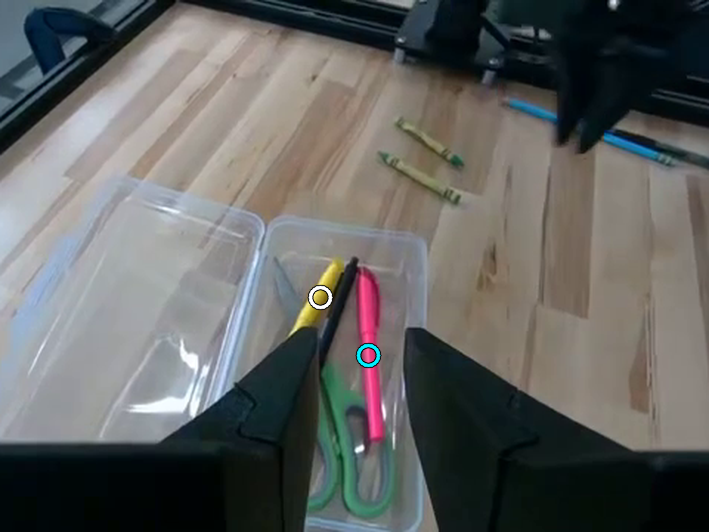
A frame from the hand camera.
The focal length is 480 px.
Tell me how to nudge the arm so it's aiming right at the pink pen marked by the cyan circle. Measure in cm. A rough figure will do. Right: 2 cm and down: 12 cm
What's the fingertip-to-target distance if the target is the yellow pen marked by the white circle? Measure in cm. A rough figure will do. 28 cm
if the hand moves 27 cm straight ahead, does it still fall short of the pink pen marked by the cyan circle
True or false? False
